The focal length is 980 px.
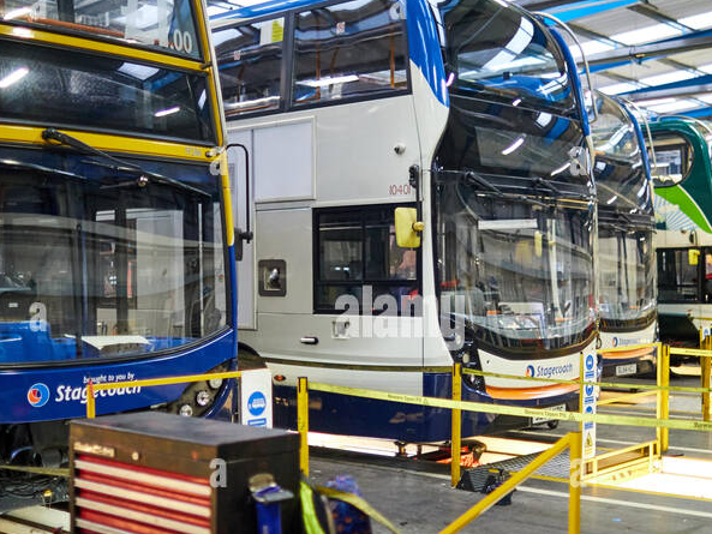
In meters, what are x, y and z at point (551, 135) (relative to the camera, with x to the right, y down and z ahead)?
(2.17, -1.44, 10.94)

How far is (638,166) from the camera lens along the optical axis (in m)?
17.9

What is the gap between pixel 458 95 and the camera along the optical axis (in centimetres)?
995

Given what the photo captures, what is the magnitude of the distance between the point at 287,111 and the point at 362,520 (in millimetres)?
8228

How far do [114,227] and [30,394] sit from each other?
1281 mm

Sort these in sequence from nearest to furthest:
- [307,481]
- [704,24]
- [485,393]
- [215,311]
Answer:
[307,481]
[215,311]
[485,393]
[704,24]

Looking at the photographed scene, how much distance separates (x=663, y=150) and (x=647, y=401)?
6936mm

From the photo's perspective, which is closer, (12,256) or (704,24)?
(12,256)

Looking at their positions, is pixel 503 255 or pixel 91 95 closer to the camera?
pixel 91 95

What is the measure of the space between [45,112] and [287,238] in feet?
15.8

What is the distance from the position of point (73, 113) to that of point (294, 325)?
4.83 metres

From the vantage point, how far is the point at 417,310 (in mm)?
9790

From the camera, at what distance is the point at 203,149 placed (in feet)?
23.9

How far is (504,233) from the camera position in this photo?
10.3 m

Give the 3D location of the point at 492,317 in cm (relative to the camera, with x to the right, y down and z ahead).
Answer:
(143, 53, 1011)

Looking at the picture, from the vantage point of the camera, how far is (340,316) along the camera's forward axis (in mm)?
10445

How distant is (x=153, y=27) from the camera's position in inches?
282

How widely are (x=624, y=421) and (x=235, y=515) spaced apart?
284 cm

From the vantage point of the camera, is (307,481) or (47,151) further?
(47,151)

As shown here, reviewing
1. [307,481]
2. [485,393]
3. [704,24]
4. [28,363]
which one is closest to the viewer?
[307,481]

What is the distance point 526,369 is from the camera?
10.2 metres

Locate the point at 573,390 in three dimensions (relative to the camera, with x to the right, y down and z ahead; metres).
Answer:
(2.40, 1.37, 10.63)

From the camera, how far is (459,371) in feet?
30.7
